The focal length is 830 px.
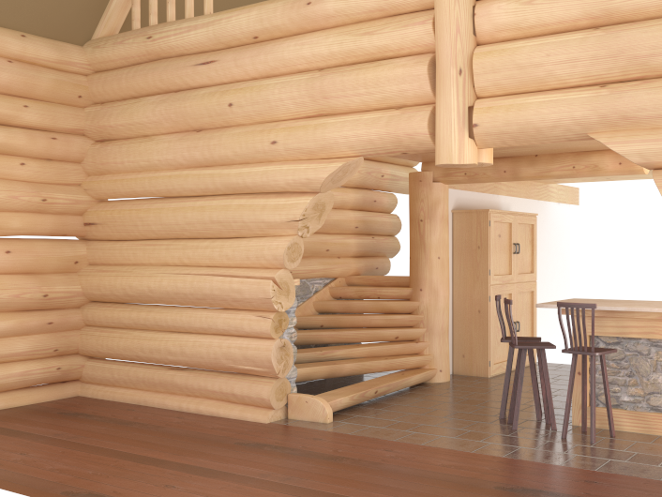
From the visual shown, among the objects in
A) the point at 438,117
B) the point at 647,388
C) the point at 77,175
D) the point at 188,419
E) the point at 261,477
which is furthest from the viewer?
the point at 77,175

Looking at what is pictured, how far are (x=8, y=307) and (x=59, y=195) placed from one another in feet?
4.86

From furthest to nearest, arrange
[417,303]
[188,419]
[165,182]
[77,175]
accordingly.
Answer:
[417,303] → [77,175] → [165,182] → [188,419]

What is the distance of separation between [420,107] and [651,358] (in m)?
3.38

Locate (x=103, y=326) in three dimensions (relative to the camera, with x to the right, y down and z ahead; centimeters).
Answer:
(-284, 98, 1042)

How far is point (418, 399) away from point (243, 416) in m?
2.31

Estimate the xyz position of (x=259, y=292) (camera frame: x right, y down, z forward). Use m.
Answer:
(-0.76, 0.46, 8.78)

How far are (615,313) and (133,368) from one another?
5591mm

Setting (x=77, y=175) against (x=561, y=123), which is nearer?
(x=561, y=123)

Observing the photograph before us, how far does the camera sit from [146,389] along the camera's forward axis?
993 cm

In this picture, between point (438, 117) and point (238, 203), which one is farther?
point (238, 203)

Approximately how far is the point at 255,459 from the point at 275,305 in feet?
6.43

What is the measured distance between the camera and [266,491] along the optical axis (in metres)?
6.26

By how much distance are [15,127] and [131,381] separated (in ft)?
10.8

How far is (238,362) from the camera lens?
29.5 feet

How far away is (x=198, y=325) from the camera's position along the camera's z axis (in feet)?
30.8

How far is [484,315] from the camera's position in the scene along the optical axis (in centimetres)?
1185

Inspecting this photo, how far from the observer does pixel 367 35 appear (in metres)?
8.13

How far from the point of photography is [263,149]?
8824 mm

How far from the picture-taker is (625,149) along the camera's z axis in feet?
21.8

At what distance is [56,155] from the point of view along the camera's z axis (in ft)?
33.3

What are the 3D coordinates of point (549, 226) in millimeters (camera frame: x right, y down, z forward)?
(4043, -408, 15354)

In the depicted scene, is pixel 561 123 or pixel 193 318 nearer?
pixel 561 123
